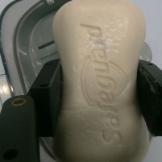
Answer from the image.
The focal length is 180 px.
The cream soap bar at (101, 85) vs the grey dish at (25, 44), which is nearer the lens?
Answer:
The cream soap bar
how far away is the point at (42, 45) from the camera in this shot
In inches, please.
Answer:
5.4 inches
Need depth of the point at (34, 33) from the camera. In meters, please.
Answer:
0.138 meters
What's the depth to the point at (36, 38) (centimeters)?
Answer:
13.9 centimeters
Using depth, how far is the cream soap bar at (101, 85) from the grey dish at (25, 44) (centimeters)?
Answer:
8.2 centimeters
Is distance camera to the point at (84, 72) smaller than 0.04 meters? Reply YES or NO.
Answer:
NO
